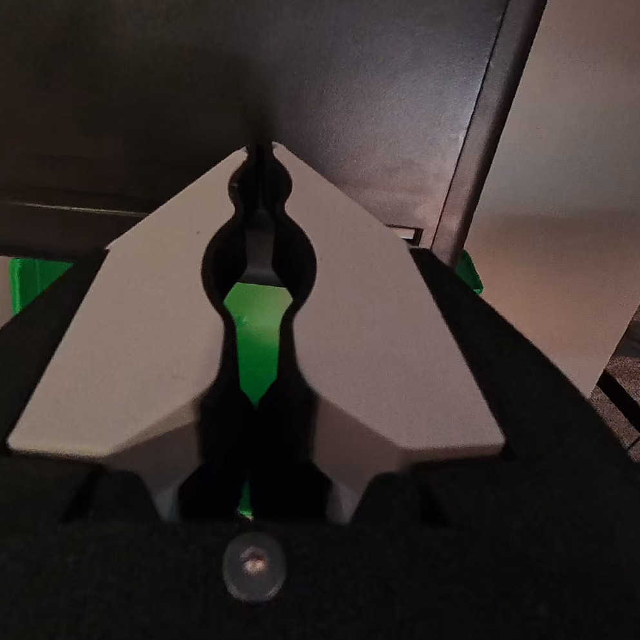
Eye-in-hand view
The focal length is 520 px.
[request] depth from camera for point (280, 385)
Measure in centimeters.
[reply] about 8.3 centimeters
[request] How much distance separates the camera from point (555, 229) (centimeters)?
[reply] about 43.9 centimeters
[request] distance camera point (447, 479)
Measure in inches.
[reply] about 2.7 inches
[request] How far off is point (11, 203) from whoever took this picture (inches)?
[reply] about 5.6 inches
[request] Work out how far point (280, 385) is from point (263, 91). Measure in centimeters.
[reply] about 8.9 centimeters
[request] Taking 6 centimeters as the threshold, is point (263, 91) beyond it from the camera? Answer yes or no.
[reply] yes
